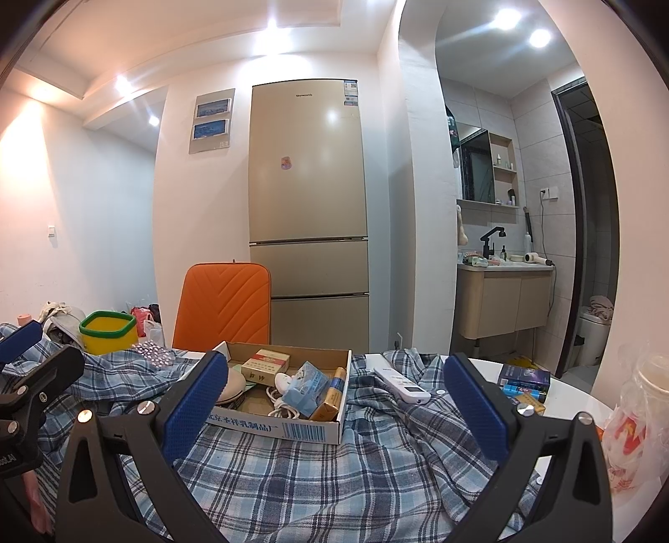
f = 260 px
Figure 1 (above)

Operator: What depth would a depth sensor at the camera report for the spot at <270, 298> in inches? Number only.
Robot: 26.3
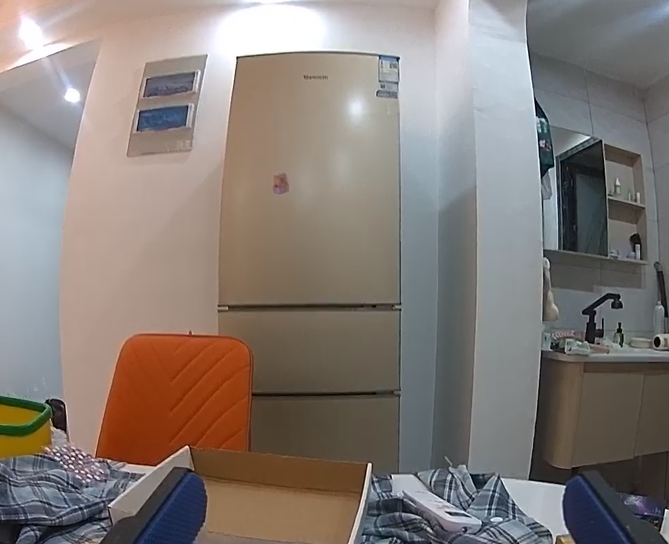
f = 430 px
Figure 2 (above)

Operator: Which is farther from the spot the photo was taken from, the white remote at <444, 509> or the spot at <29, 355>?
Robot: spot at <29, 355>
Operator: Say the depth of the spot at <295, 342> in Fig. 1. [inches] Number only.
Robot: 45.9
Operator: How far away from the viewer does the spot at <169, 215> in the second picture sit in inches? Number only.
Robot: 68.2
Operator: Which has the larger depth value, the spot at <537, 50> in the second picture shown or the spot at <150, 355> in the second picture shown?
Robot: spot at <537, 50> in the second picture shown
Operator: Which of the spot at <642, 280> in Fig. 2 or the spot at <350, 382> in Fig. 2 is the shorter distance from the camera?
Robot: spot at <350, 382> in Fig. 2
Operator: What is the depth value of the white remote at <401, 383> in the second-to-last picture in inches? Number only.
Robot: 13.6
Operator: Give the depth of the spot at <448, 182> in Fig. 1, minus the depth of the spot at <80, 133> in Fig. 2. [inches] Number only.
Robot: -23.4
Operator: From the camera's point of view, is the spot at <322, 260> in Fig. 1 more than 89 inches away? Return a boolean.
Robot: false
